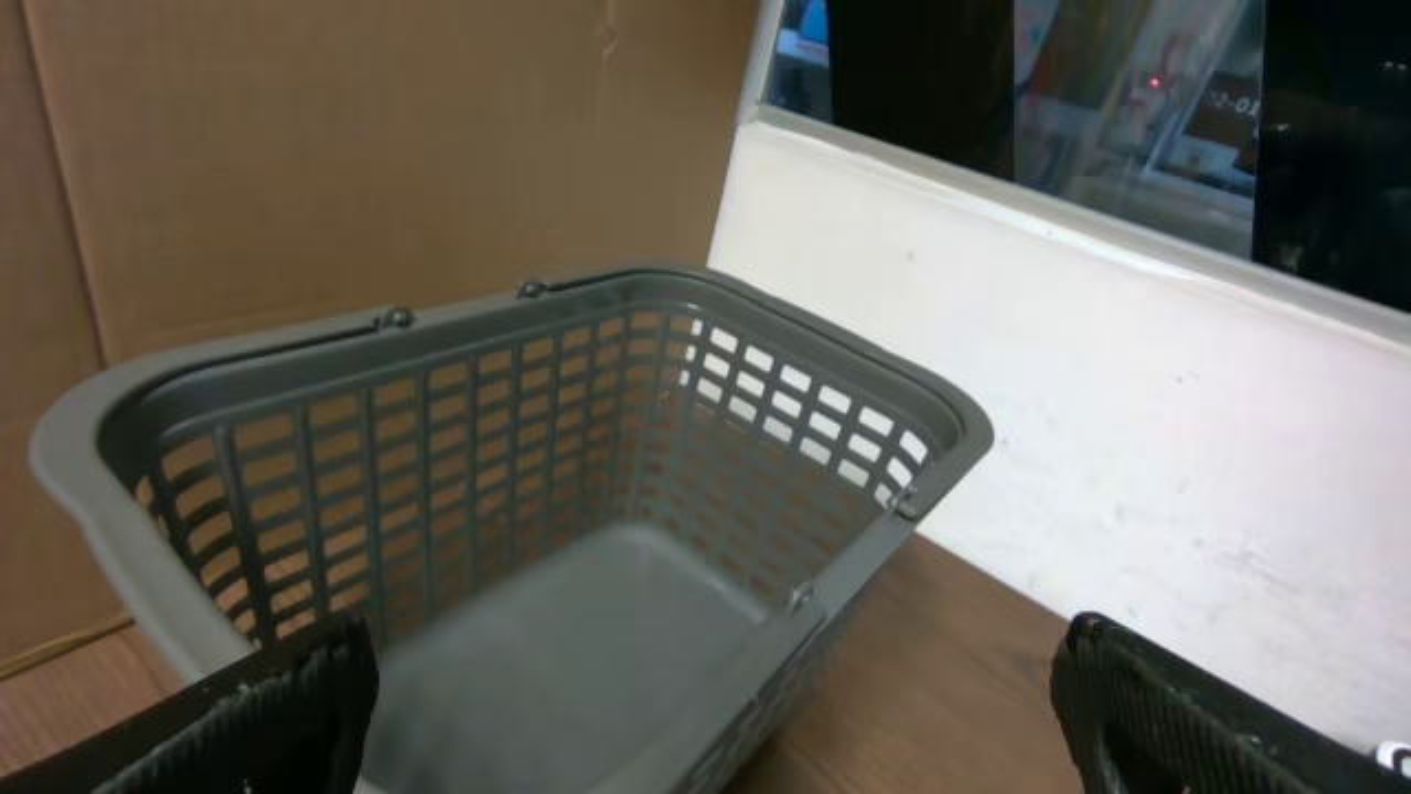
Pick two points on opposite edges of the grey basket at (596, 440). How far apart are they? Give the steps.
Physical size ≈ 32.3 cm
Edges: (84, 530), (911, 530)
Size in the image = 911 - 84 = 827 px
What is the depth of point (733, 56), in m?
0.73
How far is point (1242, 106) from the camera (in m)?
0.57
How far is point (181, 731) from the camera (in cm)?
6.4
